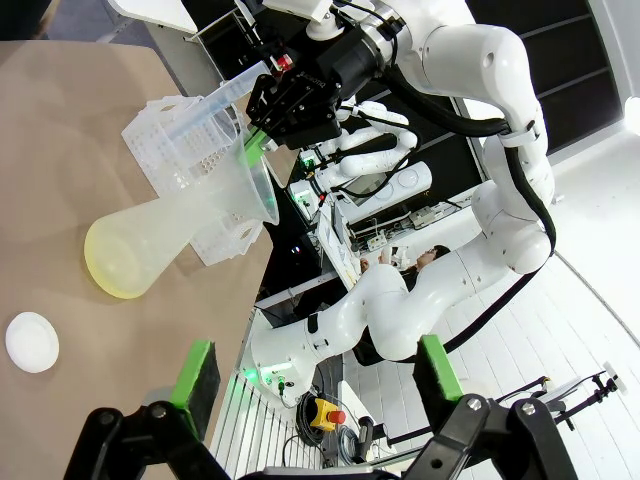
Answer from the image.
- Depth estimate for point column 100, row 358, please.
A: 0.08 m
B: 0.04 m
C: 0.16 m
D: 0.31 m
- D
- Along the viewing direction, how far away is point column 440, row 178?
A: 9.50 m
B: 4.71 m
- B
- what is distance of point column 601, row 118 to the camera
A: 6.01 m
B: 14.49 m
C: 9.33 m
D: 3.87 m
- D
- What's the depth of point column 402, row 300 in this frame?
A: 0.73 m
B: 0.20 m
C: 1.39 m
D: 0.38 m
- A
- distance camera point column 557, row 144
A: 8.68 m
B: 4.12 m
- B
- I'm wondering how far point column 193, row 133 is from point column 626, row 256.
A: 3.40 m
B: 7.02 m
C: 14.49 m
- A
